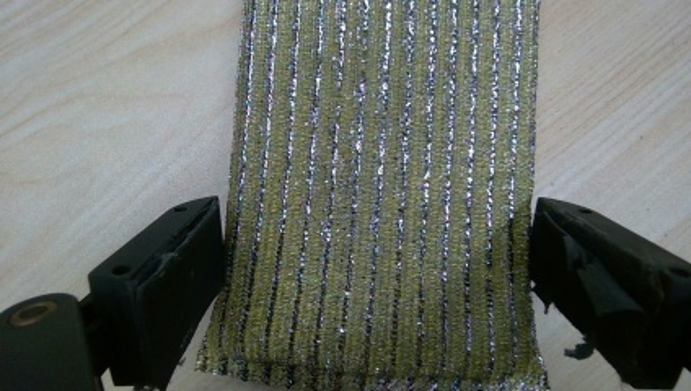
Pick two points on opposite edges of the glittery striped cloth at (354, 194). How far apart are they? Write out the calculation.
True size ≈ 7.6 cm
Edge pixels: (230, 194), (530, 194)
Size in pixels = 530 - 230 = 300 px
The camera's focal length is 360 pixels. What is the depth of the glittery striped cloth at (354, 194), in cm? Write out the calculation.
Distance from the camera = focal length · true size / size in pixels = 360 · 7.6 / 300 = 9.1 cm
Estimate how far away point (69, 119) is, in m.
0.112
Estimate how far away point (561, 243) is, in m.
0.075
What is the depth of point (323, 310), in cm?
8.5
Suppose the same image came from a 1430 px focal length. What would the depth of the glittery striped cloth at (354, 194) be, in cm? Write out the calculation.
Distance from the camera = focal length · true size / size in pixels = 1430 · 7.6 / 300 = 36.2 cm
